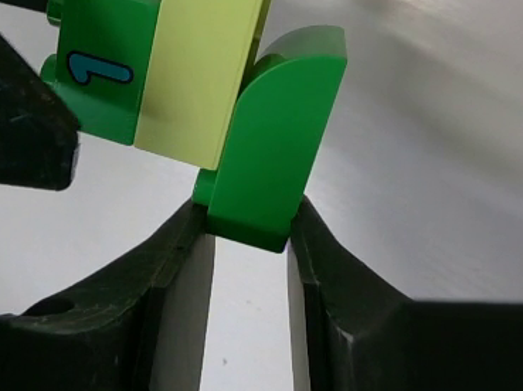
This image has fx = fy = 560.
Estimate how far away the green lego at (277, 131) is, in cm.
11.2
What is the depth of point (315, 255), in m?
0.099
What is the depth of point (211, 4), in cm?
10.6
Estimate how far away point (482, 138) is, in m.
0.197
